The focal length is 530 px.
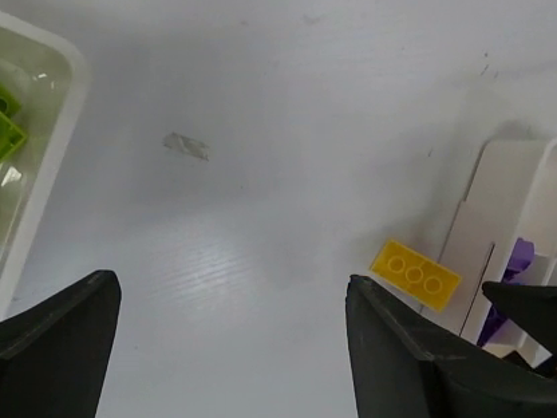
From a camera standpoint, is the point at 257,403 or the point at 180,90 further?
the point at 257,403

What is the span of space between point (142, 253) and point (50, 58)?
5.97 inches

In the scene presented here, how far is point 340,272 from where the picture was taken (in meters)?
0.414

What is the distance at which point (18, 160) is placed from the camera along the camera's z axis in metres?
0.245

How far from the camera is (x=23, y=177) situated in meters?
0.221

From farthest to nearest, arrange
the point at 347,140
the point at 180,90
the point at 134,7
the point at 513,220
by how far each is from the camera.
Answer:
1. the point at 513,220
2. the point at 347,140
3. the point at 180,90
4. the point at 134,7

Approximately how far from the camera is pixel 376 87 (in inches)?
15.19

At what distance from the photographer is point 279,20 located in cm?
33.5

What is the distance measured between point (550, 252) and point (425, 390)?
45.2cm

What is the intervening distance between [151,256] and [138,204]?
36mm

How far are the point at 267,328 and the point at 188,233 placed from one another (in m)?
0.103

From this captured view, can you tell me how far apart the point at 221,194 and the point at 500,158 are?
0.235m

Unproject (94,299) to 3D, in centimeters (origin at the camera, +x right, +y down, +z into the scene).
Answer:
(-4.5, 2.2, 12.4)

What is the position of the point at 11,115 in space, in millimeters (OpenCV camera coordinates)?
(-133, -46, 254)

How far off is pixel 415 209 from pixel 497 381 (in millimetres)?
371

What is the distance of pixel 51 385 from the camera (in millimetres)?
98

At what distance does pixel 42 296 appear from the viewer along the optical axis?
0.303m

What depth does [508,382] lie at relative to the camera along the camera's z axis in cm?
7.5

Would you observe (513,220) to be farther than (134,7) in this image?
Yes

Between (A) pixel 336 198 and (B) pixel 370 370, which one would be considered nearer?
(B) pixel 370 370

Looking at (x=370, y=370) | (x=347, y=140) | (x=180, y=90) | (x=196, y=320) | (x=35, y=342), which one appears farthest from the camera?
(x=347, y=140)

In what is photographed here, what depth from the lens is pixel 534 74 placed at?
1.527 feet

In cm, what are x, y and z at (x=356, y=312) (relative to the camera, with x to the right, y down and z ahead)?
(1.9, 2.6, 13.0)
